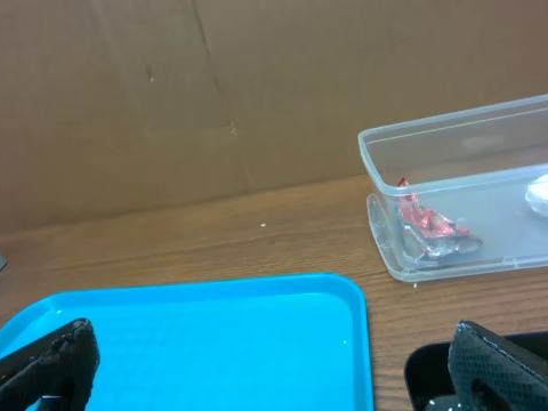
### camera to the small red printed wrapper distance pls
358 mm from the camera.

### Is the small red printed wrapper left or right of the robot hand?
From what I can see, right.

